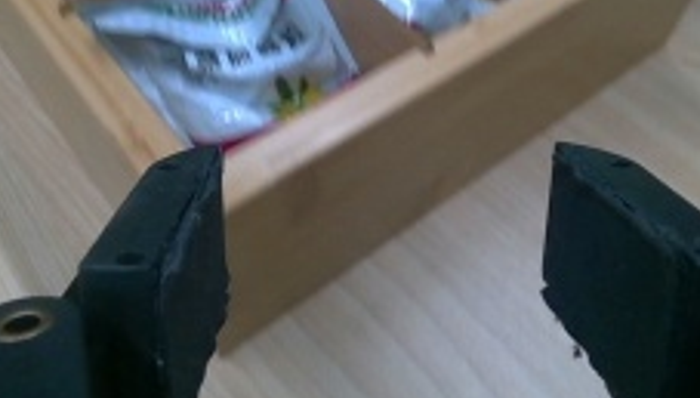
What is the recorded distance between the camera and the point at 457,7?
201 millimetres

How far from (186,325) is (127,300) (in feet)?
0.033

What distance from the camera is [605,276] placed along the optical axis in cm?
8.4

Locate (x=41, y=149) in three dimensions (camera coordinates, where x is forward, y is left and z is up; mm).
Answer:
(241, 113, 18)

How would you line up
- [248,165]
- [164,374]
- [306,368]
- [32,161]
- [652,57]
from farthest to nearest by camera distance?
[652,57] → [32,161] → [306,368] → [248,165] → [164,374]

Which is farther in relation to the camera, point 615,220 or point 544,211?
point 544,211

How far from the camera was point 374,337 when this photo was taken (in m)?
0.210

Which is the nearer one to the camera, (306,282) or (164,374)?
(164,374)

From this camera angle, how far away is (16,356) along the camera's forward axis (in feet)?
0.203

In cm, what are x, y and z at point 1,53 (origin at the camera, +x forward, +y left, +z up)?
(26.6, 14.3, 5.9)

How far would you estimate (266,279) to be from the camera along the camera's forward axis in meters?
0.186

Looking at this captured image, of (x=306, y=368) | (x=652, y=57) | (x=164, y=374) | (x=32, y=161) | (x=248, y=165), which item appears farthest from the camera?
(x=652, y=57)

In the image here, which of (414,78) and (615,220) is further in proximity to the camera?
(414,78)

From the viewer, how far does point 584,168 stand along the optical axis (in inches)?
3.56

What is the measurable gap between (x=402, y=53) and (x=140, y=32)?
0.071 meters

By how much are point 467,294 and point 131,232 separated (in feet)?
0.525

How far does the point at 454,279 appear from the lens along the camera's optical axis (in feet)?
0.731

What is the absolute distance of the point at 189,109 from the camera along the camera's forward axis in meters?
0.182

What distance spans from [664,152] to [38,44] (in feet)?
0.724

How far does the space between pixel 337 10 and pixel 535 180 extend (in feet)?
0.325

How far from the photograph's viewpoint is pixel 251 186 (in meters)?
0.150

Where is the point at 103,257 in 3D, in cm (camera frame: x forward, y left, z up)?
(7.0, 2.6, -0.6)

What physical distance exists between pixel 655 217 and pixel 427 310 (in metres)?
0.143
